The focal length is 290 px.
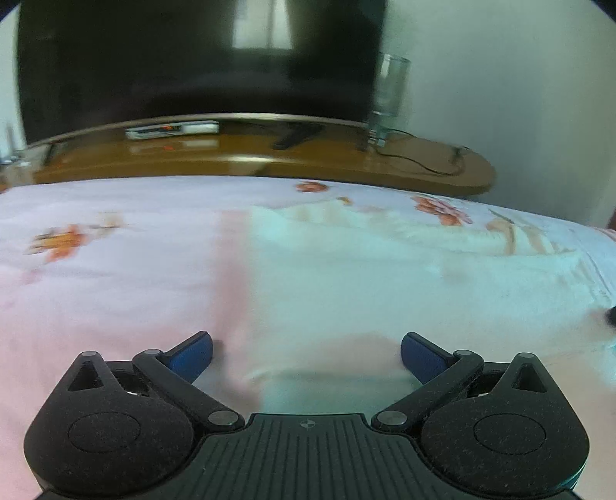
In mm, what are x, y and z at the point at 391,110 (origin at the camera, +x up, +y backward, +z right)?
(478, -770, 254)

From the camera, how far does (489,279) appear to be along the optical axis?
20.7 cm

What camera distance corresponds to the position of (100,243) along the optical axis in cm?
19.5

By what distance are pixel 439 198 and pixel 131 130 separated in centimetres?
78.8

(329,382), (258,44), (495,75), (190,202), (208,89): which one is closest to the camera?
(329,382)

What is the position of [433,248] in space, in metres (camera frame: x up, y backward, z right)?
(0.016, -0.235, 0.108)

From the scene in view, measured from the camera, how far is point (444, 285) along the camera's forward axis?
19.7cm

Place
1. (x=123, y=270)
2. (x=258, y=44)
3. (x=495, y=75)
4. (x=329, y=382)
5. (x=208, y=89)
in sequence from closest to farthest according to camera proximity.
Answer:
1. (x=329, y=382)
2. (x=123, y=270)
3. (x=258, y=44)
4. (x=208, y=89)
5. (x=495, y=75)

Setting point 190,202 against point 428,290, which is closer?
point 428,290

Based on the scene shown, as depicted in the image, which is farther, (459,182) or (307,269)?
(459,182)

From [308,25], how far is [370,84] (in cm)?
21.1

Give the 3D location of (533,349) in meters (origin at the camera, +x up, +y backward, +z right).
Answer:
(-0.058, -0.152, 0.158)

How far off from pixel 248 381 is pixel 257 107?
68.6 centimetres

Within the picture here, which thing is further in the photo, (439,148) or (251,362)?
(439,148)

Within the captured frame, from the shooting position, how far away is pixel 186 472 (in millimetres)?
42

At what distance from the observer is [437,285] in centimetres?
19.6

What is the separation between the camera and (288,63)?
559 millimetres

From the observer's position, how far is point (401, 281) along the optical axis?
19.5 cm

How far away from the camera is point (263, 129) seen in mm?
709

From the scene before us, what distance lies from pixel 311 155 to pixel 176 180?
0.39 meters

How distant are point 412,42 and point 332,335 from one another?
992 millimetres

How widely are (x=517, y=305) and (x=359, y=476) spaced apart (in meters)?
0.21

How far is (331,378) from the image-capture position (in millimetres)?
135
